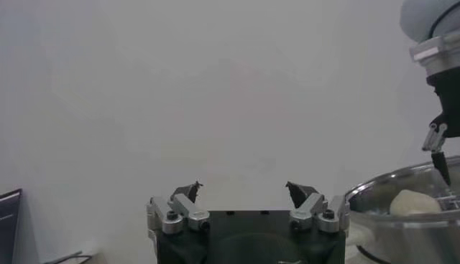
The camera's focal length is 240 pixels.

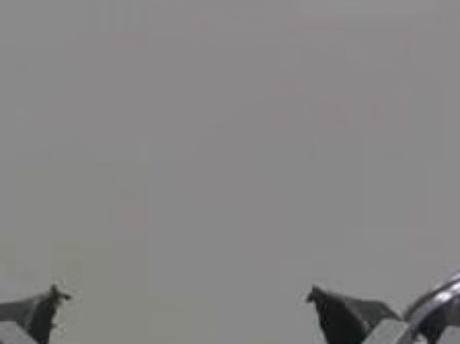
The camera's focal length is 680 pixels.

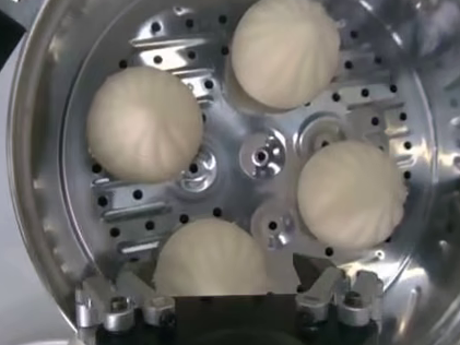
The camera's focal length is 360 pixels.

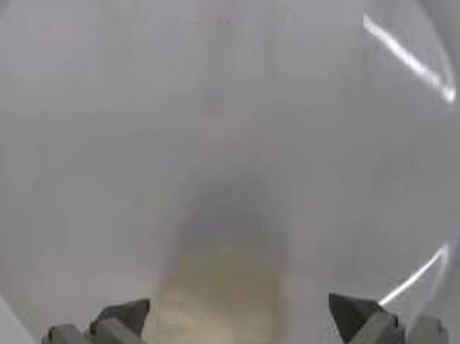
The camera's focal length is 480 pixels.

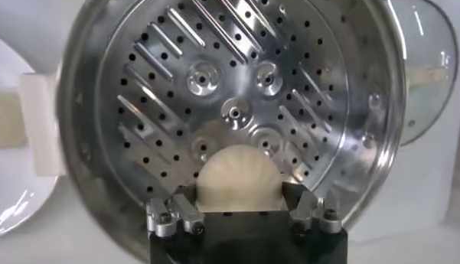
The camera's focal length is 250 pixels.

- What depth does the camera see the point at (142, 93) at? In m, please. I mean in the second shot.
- 0.699 meters
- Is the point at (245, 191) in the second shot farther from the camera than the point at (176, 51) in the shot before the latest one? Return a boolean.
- true
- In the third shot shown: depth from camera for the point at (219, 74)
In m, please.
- 0.261 meters
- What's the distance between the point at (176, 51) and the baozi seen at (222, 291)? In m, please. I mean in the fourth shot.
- 0.148 meters
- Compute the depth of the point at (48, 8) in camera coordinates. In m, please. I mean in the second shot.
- 0.681 meters
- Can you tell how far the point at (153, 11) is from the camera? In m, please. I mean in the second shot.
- 0.696 meters
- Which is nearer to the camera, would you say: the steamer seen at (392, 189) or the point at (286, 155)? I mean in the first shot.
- the steamer seen at (392, 189)
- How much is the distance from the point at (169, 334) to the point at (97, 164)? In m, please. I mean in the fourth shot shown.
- 0.112 meters
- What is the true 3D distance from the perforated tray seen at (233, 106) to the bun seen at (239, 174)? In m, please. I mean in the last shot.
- 0.078 meters
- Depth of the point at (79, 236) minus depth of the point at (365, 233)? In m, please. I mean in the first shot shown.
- 0.382 meters
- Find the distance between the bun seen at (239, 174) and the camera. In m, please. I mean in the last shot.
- 0.227 meters
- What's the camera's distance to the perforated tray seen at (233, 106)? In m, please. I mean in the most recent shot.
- 0.269 meters
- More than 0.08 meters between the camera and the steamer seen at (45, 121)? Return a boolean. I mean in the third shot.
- true
